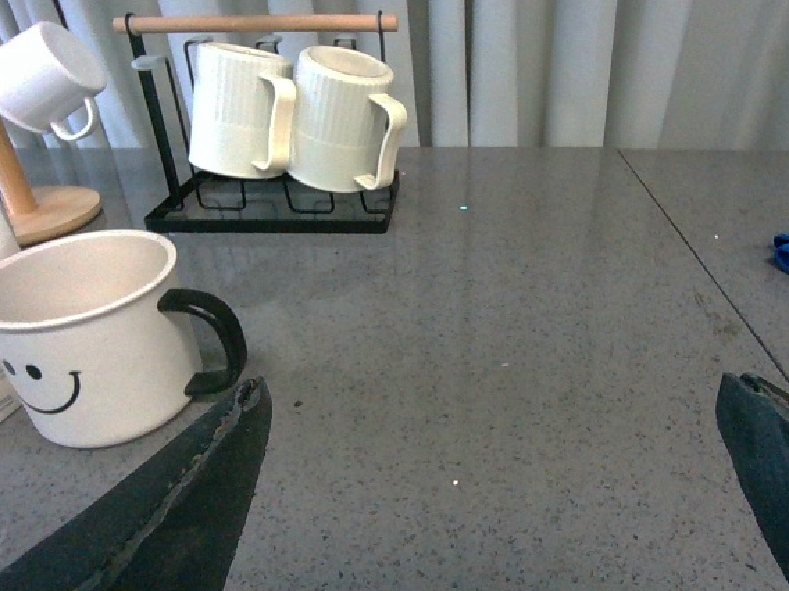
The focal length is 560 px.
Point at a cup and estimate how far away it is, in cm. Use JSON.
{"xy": [85, 333], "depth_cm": 24.8}
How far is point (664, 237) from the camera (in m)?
0.49
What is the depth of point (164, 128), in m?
0.52
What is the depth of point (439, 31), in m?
0.67
